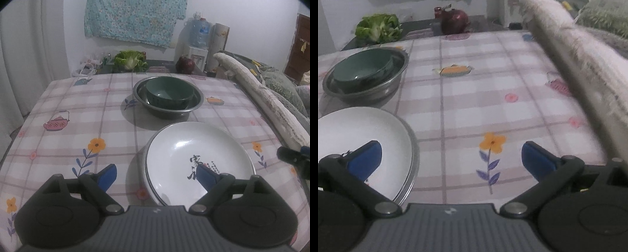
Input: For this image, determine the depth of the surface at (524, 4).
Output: Looks like 63.5 cm.
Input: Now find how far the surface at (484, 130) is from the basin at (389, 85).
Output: roughly 17.2 cm
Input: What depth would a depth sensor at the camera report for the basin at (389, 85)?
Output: I'd estimate 33.8 cm.
